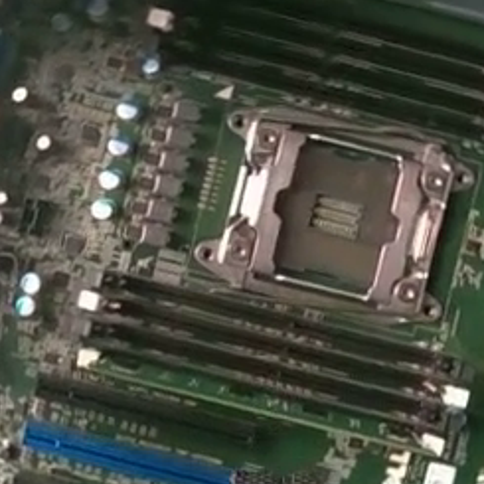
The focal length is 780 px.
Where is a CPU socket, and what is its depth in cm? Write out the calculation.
Pixel: (338, 202)
Edges: (236, 191), (438, 239)
Apparent size = sqrt((438 - 236)^2 + (239 - 191)^2) = 208 px
Actual size ≈ 8.4 cm
Distance from the camera = focal length * actual size / apparent size = 780 * 8.4 / 208 = 31.5 cm
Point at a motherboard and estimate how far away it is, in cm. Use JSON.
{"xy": [299, 218], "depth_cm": 31.9}
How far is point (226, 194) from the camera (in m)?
0.323
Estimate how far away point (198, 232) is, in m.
0.322
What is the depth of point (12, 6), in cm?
32.3
